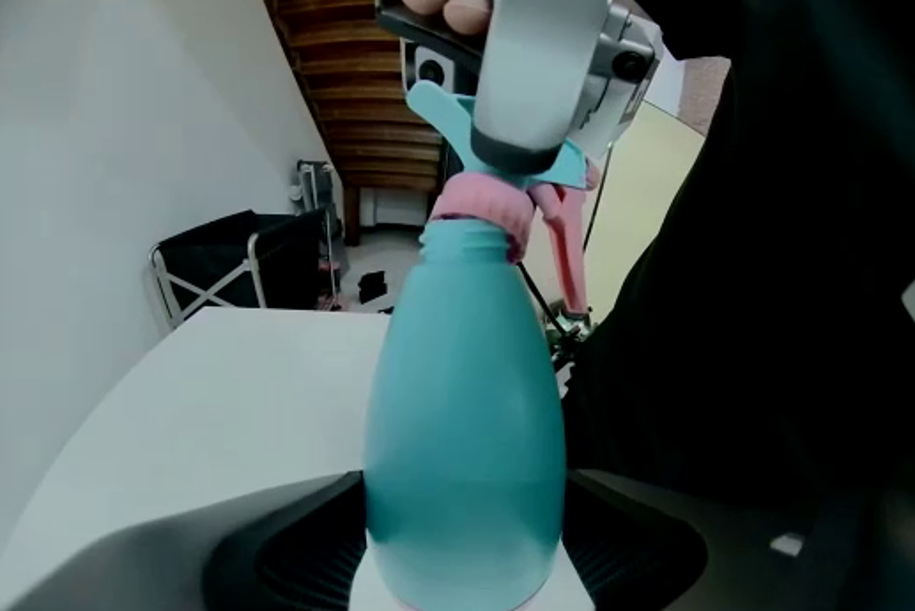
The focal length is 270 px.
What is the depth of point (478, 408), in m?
0.06
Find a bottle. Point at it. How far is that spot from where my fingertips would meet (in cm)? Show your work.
Where the fingertips would meet: at (483, 467), depth: about 11.0 cm
Bottle: at (462, 475), depth: about 6.1 cm
Forward = object depth - fingertip depth = 6.1 - 11.0 = -4.9 cm
Right of the fingertips: about -0.9 cm
Down from the fingertips: about -2.1 cm
Straight-line distance = sqrt(forward^2 + right^2 + down^2) = sqrt((-4.9)^2 + (-0.9)^2 + (-2.1)^2) = 5.4 cm
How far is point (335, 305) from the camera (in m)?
1.77
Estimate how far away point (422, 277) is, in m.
0.07
